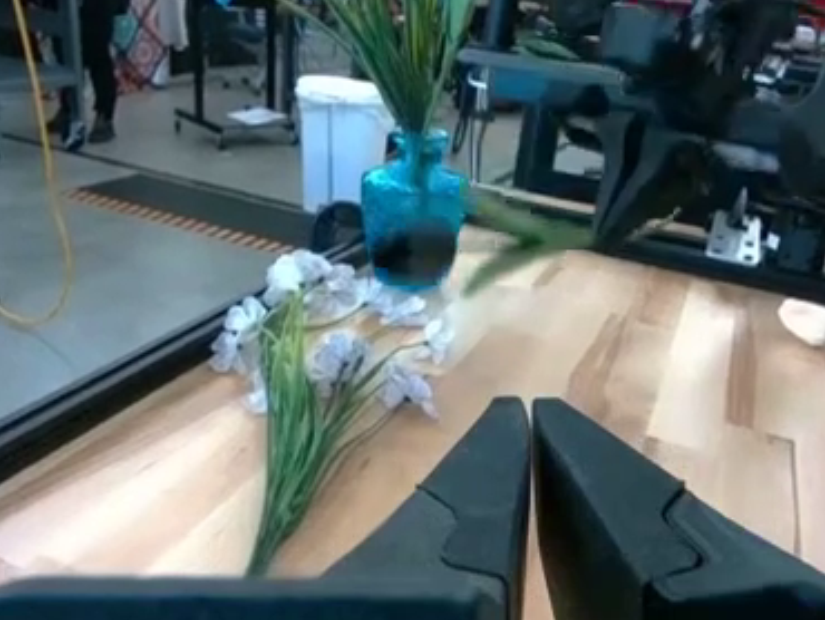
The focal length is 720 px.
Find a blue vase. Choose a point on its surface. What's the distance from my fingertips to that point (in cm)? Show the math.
Where the fingertips would meet: at (532, 427), depth ≈ 11.0 cm
Blue vase: at (411, 190), depth ≈ 57.0 cm
Ahead = object depth - fingertip depth = 57.0 - 11.0 = 46.0 cm
Right of the fingertips ≈ -5.3 cm
Down from the fingertips ≈ -10.6 cm
Distance = √(ahead² + right² + down²) = √(46.0² + (-5.3)² + (-10.6)²) = 47.5 cm
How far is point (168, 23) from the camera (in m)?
5.32
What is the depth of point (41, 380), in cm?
194.6
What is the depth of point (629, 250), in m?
0.75
